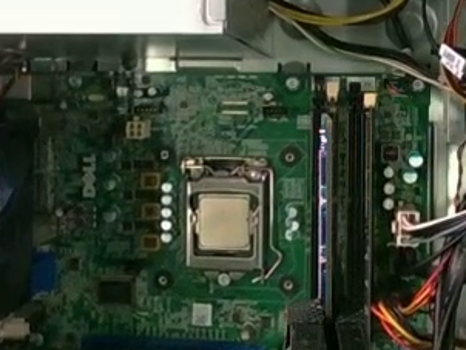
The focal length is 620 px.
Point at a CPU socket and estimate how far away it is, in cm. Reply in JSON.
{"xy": [229, 190], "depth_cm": 35.7}
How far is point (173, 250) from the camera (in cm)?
36.3
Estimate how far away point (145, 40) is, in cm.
25.1
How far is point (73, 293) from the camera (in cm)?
36.7
